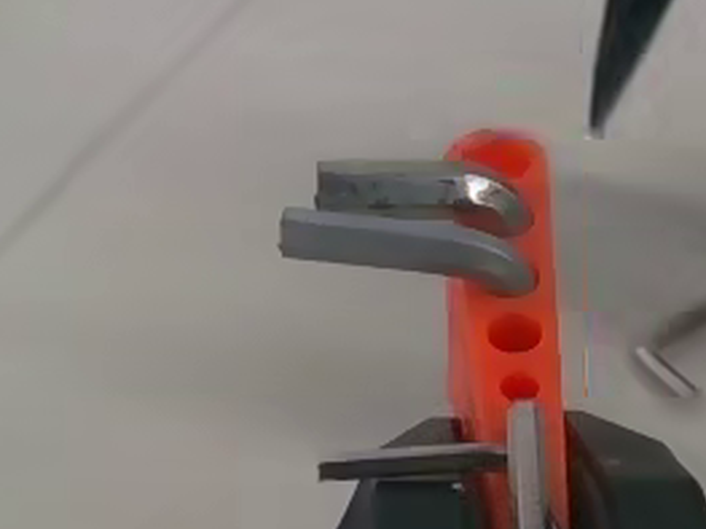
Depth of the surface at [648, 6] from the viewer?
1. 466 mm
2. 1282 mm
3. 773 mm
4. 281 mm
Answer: 4
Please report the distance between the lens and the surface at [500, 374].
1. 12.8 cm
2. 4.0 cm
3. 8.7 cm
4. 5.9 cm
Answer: 3
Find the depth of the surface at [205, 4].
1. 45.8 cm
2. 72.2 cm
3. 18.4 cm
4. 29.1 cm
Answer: 1
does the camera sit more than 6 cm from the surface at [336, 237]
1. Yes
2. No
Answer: 1
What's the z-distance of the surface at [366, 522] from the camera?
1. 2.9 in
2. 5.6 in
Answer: 1
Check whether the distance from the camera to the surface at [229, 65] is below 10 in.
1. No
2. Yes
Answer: 1
